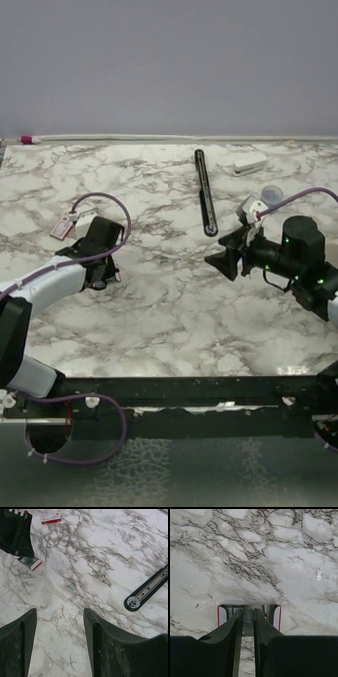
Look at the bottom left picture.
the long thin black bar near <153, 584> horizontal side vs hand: Right.
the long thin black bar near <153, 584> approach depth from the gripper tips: 13.7 centimeters.
